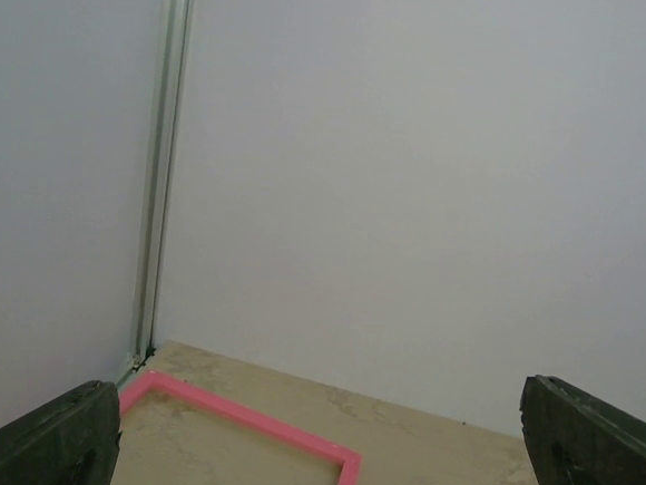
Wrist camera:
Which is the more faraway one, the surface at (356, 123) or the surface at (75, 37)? The surface at (356, 123).
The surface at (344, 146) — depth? About 60.4 cm.
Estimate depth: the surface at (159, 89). About 59.3 cm.
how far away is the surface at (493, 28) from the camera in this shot About 53.8 cm.
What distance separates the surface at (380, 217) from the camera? About 62.9 cm.
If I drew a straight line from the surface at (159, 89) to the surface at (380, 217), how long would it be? About 35.4 cm.
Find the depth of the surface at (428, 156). About 59.3 cm.
